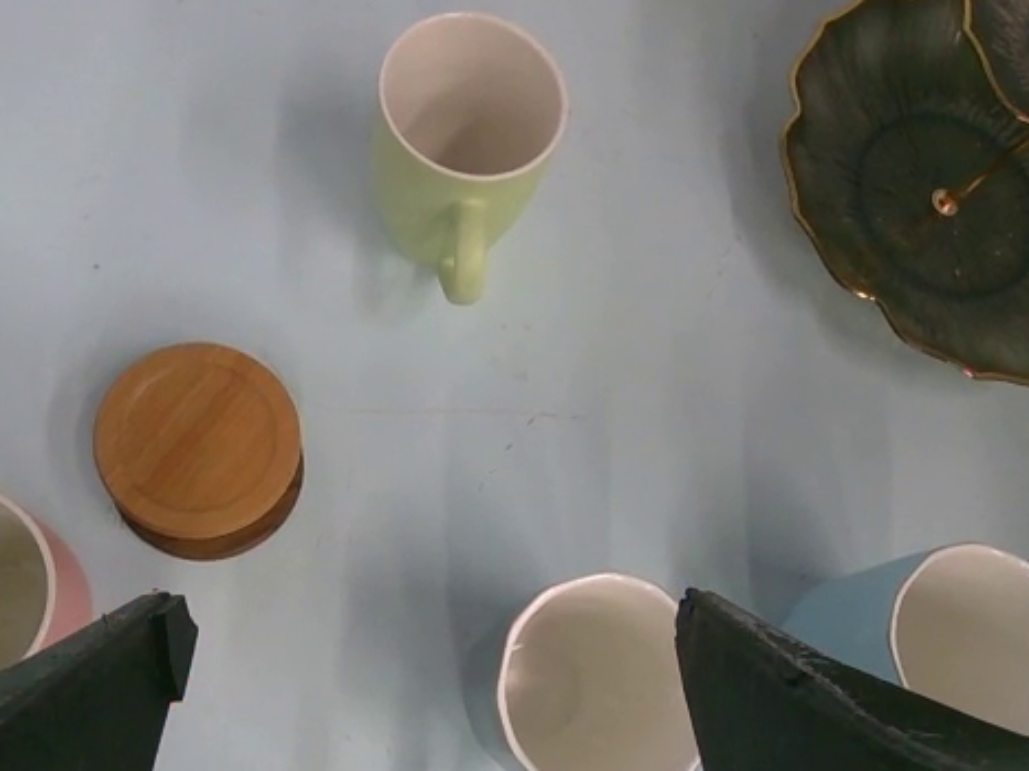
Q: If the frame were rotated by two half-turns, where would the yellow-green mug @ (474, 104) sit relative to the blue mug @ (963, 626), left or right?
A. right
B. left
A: B
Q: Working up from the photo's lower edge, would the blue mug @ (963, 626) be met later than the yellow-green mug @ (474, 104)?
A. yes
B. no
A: B
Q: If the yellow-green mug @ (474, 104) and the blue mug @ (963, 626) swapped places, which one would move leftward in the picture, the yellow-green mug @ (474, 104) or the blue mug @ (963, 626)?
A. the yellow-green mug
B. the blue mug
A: B
